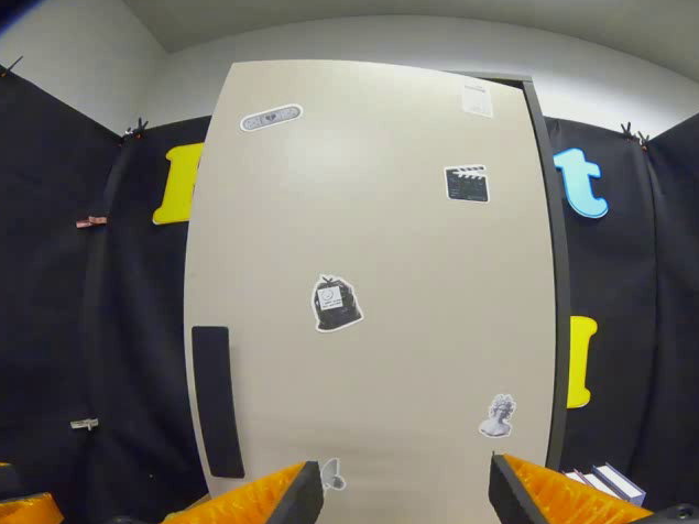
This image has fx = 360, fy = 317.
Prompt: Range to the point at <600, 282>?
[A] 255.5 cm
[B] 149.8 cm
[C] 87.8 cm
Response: C

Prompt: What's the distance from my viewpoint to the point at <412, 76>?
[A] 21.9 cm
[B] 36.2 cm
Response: B

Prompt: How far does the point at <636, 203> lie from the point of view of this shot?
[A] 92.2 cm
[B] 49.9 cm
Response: A

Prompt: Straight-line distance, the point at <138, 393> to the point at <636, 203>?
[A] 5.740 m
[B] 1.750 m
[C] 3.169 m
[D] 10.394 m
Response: B

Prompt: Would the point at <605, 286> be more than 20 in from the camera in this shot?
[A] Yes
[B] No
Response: A

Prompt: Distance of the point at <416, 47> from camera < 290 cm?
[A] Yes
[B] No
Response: A

